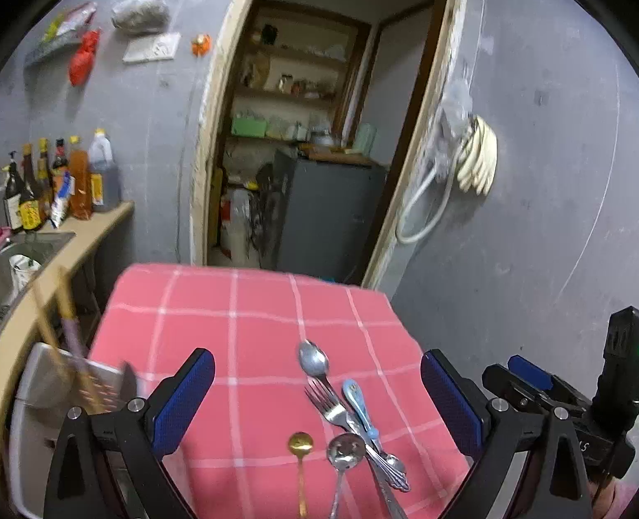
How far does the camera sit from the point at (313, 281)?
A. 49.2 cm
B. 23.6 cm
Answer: A
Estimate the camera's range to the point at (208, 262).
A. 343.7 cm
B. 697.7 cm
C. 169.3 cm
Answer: C
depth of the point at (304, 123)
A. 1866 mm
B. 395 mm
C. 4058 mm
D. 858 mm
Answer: A
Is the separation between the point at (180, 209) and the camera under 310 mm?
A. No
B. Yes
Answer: A
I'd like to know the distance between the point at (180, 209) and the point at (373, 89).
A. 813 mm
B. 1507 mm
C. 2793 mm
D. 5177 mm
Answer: B
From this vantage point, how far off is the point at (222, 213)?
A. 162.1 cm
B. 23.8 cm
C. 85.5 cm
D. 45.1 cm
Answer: A
